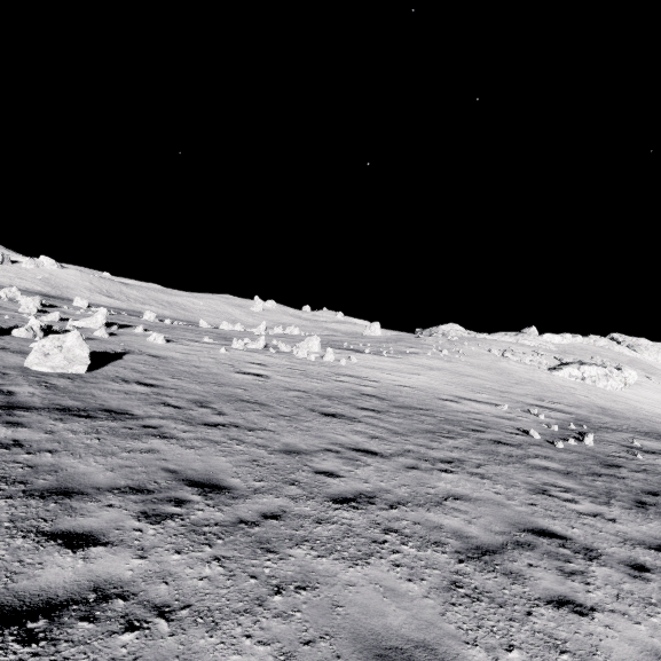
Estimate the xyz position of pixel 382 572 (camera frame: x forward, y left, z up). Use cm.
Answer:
(438, -63, -295)

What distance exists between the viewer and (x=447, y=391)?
20.9 metres

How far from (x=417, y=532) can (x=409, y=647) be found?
2.21m

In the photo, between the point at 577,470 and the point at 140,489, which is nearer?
the point at 140,489

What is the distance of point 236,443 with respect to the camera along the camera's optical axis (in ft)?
25.9

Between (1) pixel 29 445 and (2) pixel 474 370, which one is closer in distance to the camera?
(1) pixel 29 445

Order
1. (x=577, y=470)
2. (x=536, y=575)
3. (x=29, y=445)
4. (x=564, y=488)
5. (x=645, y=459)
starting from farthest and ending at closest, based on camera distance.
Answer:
(x=645, y=459)
(x=577, y=470)
(x=564, y=488)
(x=29, y=445)
(x=536, y=575)

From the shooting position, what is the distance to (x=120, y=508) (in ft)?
15.8

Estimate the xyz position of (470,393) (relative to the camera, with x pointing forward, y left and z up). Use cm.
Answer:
(2155, -840, -384)

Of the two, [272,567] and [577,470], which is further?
[577,470]

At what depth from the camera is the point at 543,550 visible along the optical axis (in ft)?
18.3

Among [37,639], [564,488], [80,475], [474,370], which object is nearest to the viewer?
[37,639]

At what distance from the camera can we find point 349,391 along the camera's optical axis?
16524 millimetres

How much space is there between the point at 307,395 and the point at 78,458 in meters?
8.84

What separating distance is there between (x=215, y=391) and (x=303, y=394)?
3382 mm

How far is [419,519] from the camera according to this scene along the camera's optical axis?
19.3 feet

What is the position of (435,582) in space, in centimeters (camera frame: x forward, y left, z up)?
(436, -129, -308)

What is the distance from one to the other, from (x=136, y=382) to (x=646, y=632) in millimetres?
12567

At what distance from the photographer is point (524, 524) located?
6.38m

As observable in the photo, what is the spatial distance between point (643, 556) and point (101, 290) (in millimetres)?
87135

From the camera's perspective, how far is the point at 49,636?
2.89 metres

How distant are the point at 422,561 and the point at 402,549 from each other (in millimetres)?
306

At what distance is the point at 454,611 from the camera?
3.92 m
